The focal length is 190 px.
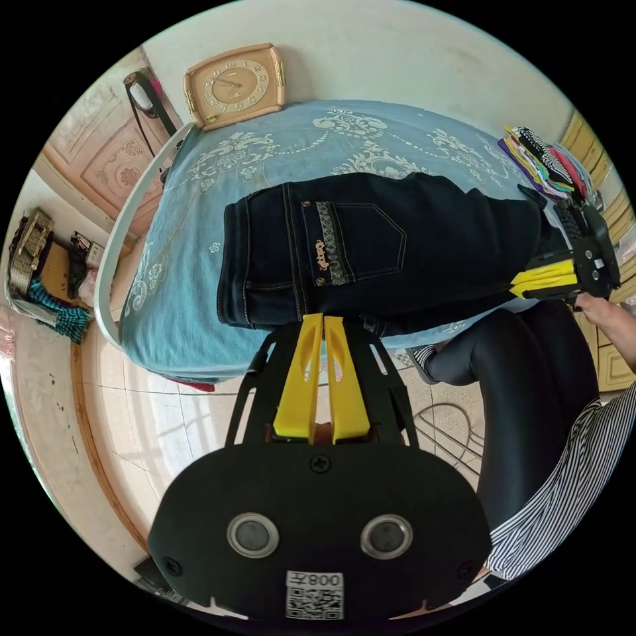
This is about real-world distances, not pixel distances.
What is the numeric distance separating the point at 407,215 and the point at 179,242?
0.405 metres

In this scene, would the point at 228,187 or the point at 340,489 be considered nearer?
the point at 340,489

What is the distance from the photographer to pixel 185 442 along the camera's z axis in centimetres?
70.2

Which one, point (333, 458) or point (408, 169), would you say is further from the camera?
point (408, 169)

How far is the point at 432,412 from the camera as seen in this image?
67.5 cm

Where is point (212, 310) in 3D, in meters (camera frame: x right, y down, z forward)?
(-0.160, -0.018, 0.246)

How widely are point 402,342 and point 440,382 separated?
0.629m

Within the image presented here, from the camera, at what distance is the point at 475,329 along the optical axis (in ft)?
0.972

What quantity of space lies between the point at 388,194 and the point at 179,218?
1.370 feet

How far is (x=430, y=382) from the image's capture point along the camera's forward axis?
0.631 metres

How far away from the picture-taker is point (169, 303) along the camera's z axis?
25.2 centimetres

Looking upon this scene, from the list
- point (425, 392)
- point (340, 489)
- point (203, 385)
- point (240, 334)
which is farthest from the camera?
point (425, 392)

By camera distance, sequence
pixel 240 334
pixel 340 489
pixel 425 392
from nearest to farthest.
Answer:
pixel 340 489 < pixel 240 334 < pixel 425 392

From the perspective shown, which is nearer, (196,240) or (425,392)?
(196,240)

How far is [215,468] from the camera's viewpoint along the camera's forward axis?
4.2 cm

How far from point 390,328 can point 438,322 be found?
8.1 centimetres

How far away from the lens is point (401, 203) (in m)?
0.242

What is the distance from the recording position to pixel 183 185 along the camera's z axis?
323 mm

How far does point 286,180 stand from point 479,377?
1.776 feet

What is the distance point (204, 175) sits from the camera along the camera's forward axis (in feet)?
1.072

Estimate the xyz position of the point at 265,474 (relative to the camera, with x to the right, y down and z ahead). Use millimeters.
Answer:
(-17, 45, 43)

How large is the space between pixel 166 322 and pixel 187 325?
51 millimetres

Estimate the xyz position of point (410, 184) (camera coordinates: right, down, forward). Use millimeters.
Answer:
(159, -247, 256)
